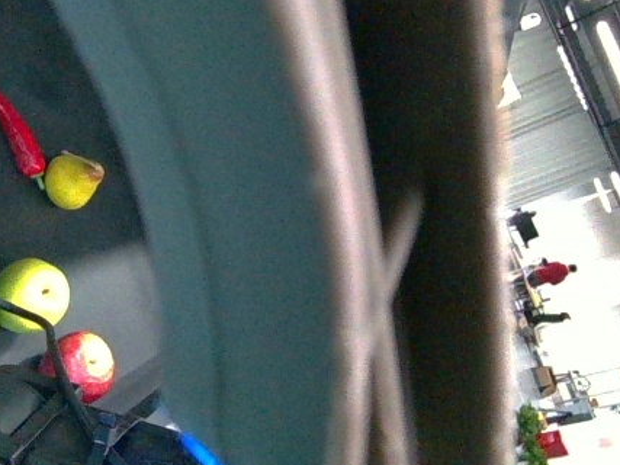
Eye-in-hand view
| pixel column 38, row 157 distance from pixel column 280, row 310 (centimetres) | 71.7 |
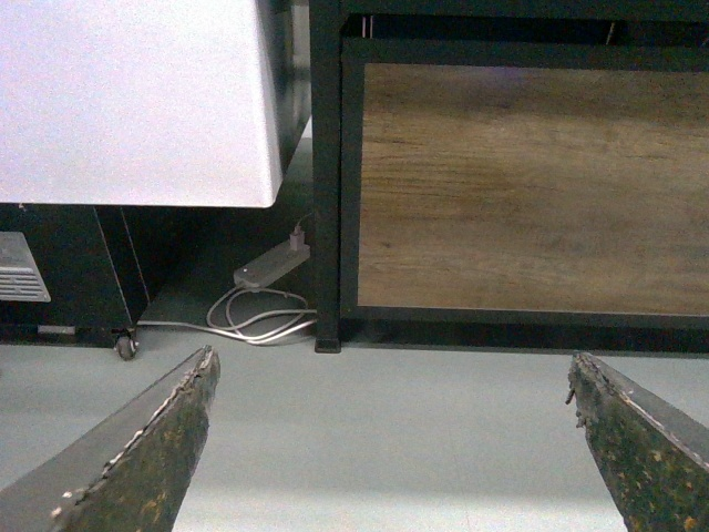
| pixel column 127, row 295 distance from pixel column 91, row 439 (centimetres) | 85.8 |
